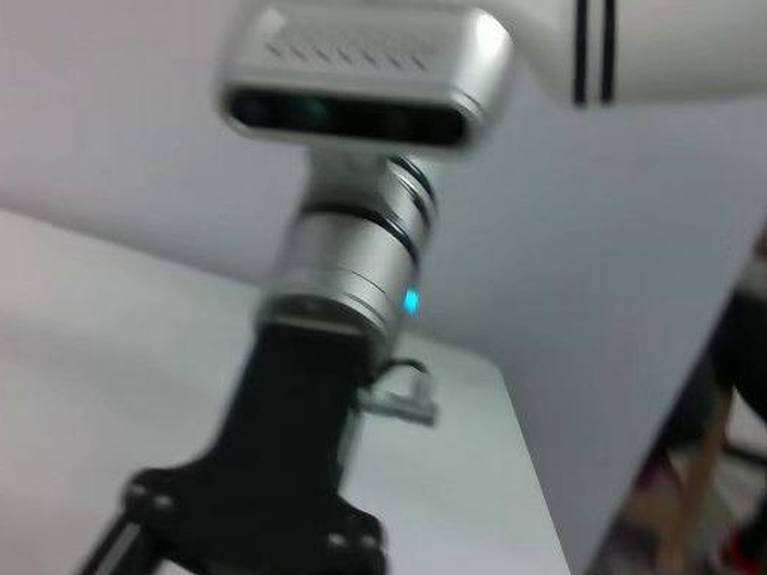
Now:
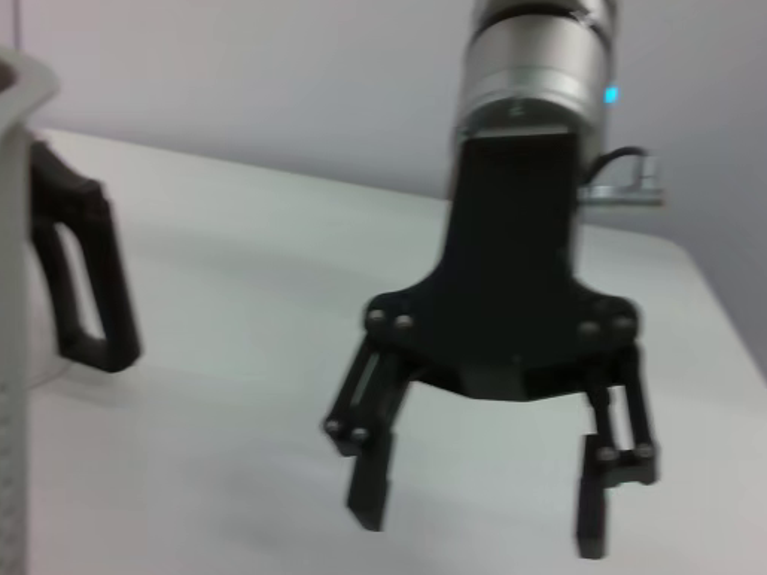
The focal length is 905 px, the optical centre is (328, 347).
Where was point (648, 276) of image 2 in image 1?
[462, 401]
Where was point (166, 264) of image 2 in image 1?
out of view
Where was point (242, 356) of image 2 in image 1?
[52, 471]
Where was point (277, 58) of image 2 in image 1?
[129, 146]
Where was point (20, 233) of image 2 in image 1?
out of view
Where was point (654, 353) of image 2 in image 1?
[458, 487]
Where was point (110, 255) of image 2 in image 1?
out of view
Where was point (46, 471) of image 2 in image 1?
out of view
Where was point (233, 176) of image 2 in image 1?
[70, 256]
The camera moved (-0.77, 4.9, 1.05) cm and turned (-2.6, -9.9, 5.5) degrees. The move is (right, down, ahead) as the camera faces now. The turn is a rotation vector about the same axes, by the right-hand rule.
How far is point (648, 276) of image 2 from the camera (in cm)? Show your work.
Match in image 1: (462, 401)
Lens distortion: small
Corrected for the turn = (462, 401) rotated by (2.6, 9.9, -5.5) degrees = (630, 340)
Disparity in y = 340 - 276 = 64 px
Pixels from centre = 340 - 347 = -7 px
Depth = (focal length * move down - pixels from centre * move ahead) / disparity = (905 * 4.9 - (-7) * 1.05) / 64 = (4434.5 - (-7.35)) / 64 = 4441.85 / 64 = 69.4 cm
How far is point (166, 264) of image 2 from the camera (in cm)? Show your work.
Match in image 1: out of view, so can't triangulate
Depth: about 59.1 cm
